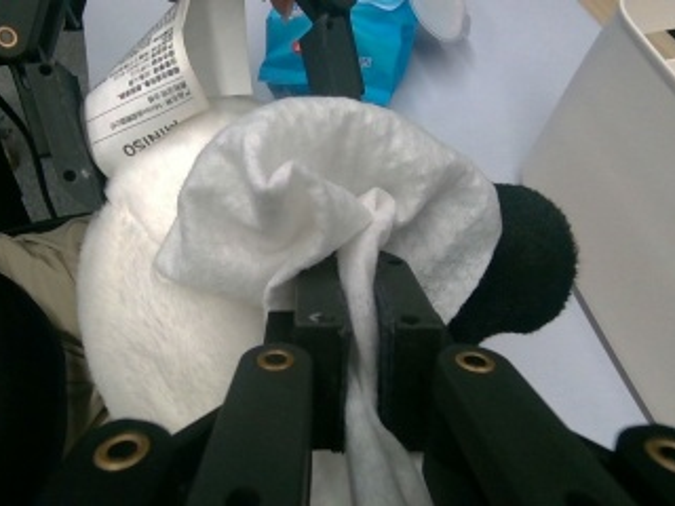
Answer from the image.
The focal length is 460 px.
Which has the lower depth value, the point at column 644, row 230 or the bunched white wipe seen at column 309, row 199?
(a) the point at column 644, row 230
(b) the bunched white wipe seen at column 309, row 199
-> b
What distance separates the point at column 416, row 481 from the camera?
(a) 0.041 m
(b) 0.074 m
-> b
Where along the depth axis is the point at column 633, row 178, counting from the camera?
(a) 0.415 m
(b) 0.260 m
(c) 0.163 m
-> b
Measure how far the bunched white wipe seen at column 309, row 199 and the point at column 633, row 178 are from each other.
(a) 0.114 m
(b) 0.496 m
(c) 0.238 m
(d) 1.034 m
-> c
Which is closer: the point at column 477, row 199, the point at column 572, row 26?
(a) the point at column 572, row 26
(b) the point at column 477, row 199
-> b
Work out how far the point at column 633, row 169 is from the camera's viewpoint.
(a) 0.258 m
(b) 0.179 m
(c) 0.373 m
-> a
